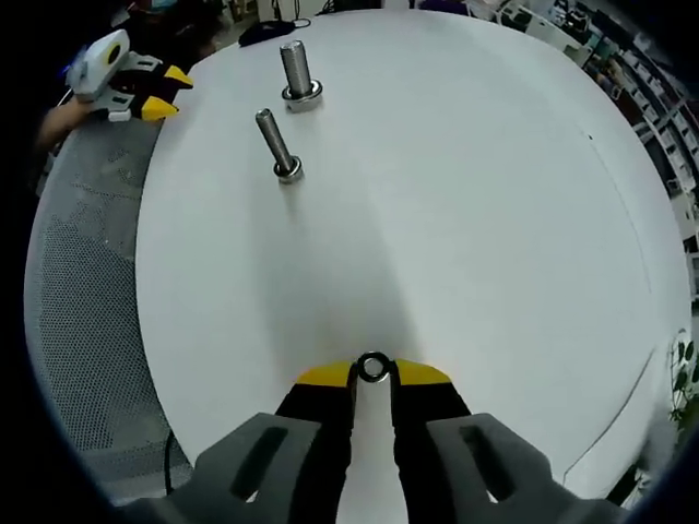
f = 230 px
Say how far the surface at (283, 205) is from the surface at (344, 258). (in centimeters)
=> 5.9
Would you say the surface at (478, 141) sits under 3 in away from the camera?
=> no
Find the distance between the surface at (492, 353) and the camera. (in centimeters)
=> 12.5
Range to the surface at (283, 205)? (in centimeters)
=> 15.1
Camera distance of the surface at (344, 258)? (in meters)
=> 0.142
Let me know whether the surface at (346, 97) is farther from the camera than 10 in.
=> no
